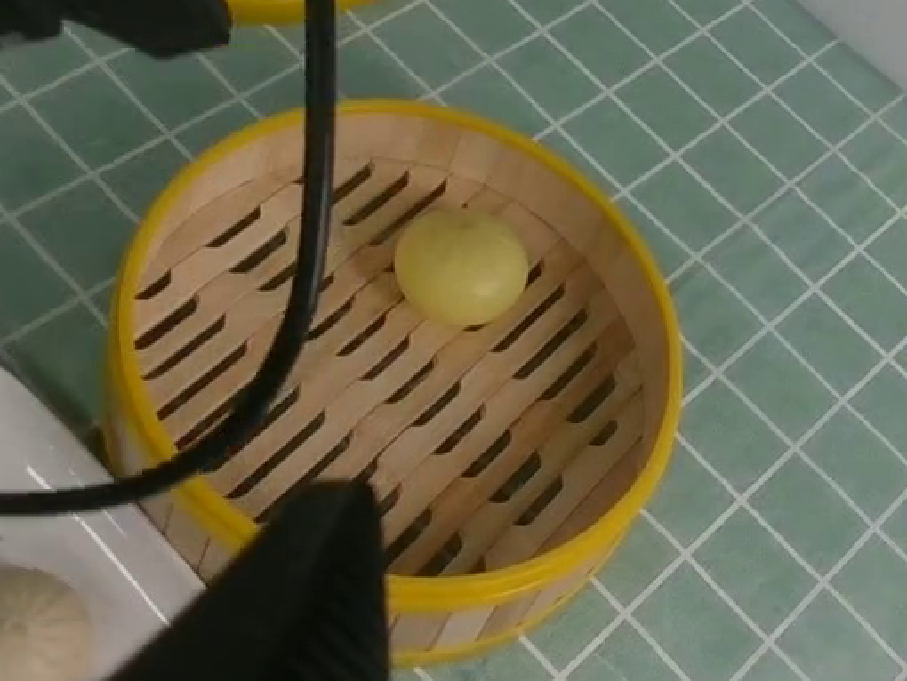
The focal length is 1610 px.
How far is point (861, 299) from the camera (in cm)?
80.5
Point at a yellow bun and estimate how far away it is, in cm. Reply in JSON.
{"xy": [463, 260], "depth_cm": 65.5}
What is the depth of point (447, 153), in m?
0.709
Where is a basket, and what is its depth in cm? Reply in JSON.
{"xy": [502, 425], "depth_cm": 65.6}
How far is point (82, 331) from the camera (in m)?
0.663
